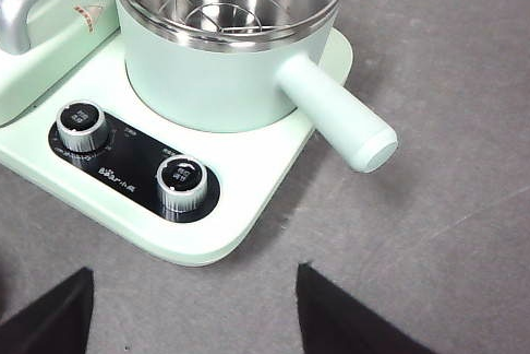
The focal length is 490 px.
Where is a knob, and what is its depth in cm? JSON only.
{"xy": [181, 174], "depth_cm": 31.9}
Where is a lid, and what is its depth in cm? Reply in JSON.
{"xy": [264, 19], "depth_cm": 38.7}
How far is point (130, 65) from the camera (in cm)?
36.5
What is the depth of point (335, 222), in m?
0.384
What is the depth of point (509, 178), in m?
0.409
